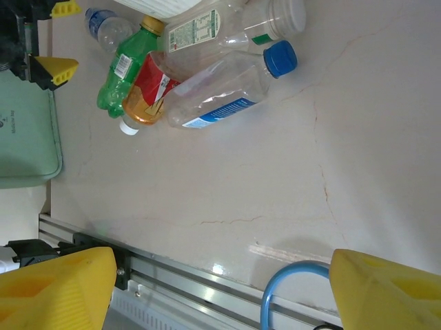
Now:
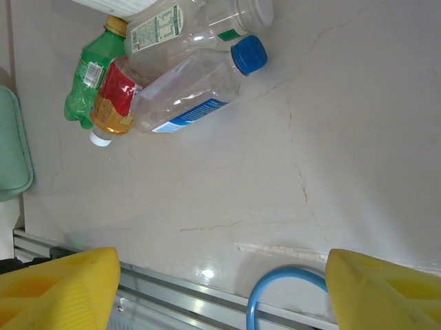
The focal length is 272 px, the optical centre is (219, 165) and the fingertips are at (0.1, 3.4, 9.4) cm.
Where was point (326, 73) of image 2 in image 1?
[353, 79]
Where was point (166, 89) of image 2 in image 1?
[198, 86]
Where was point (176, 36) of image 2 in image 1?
[212, 38]
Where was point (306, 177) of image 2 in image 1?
[328, 177]
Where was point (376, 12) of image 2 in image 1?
[407, 22]
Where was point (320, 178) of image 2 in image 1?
[342, 179]
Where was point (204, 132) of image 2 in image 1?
[231, 130]
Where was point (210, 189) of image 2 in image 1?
[233, 184]
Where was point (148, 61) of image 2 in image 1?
[183, 60]
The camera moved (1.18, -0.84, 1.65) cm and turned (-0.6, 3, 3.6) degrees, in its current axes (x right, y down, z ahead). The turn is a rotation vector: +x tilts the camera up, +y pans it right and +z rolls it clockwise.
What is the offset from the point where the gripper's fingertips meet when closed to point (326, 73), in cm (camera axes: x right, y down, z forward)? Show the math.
Same point in image 1: (353, 79)
Lens distortion: small
Corrected for the turn = (353, 79) rotated by (0.6, -3, -3.6) degrees = (331, 70)
Shift in x = 331 − 326 = 5 px, too small to triangulate
Estimated depth ≈ 24.0 cm
Right of the camera = (x − centre x) × depth ÷ focal length = (326 − 219) × 24.0 ÷ 272 = 9.4 cm
Down from the camera = (y − centre y) × depth ÷ focal length = (73 − 165) × 24.0 ÷ 272 = -8.1 cm
From the fingertips = (right, down, depth) − fingertips = (9.4, -8.1, 24.0) − (0.1, 3.4, 9.4) = (9.3, -11.5, 14.6) cm
If I closed now, would that point be between the fingertips? no
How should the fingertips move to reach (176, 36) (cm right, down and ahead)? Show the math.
Same point in image 1: (212, 38)
Lens distortion: small
Corrected for the turn = (212, 38) rotated by (0.6, -3, -3.6) degrees = (190, 35)
Shift in x = 190 − 176 = 14 px
Pixels from centre = 190 − 219 = -29 px
Depth = (focal length × move right − pixels from centre × move ahead) ÷ shift = (272 × 1.18 − (-29) × 1.65) ÷ 14 = (320.96 − (-47.85)) ÷ 14 = 368.81 ÷ 14 = 26.3 cm
Right of the camera ≈ -4.2 cm
Down from the camera ≈ -12.7 cm
From the fingertips = (right, down, depth) − fingertips = (-4.2, -12.7, 26.3) − (0.1, 3.4, 9.4) = (-4.3, -16.1, 16.9) cm
If I closed now, would that point be between the fingertips? no
